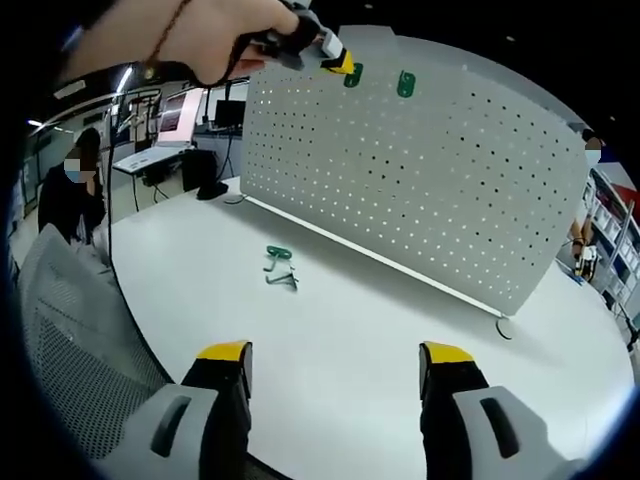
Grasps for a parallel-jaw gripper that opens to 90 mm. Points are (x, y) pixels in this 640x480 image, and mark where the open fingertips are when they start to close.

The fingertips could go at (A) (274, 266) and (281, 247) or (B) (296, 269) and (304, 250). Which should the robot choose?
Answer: A

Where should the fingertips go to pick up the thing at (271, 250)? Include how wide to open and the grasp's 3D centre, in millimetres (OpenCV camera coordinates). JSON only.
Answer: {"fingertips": [[259, 252], [299, 259]], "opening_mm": 71, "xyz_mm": [-89, 18, 347]}

